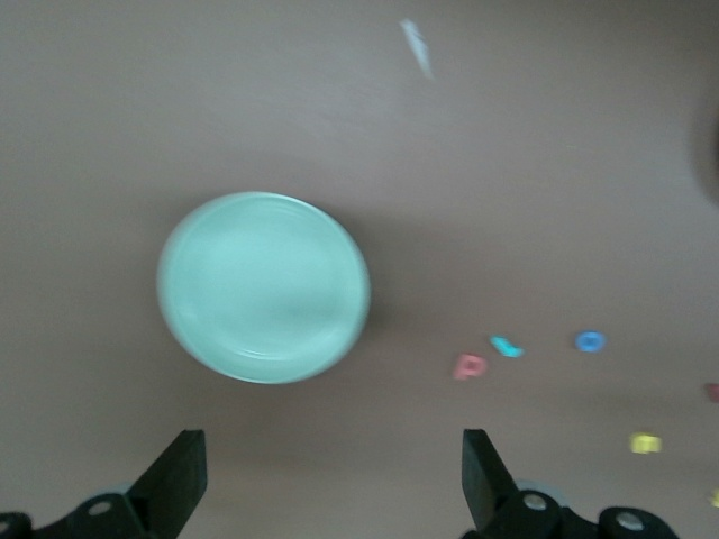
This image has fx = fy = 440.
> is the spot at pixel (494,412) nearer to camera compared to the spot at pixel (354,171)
No.
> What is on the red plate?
The plate is turquoise, and it's empty.
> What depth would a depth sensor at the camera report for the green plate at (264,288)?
About 45 centimetres from the camera.
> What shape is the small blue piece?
It is round, like a ring.
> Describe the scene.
A round, pale turquoise plate sits on a plain grayish surface, with several small colorful pieces scattered to the right. Two dark gripper fingers reach in from the bottom edge. A thin, pale sliver lies near the top, and the image is slightly blurry.
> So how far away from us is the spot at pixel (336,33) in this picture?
It's 40 centimetres away.
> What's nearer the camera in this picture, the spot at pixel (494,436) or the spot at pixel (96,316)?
Should be the spot at pixel (96,316).
